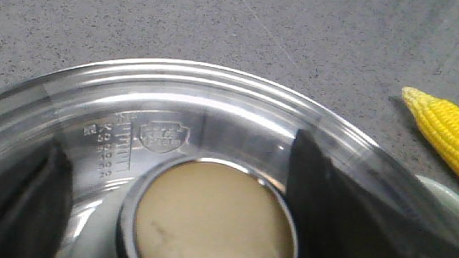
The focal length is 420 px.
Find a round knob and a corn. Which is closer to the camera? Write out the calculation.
Round knob: at (208, 236), depth: about 9.4 cm
Corn: at (439, 117), depth: about 37.8 cm
Comparison: 9.4 < 37.8
Answer: round knob
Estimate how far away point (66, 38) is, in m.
0.43
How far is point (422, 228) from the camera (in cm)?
7.8
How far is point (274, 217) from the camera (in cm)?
10.0
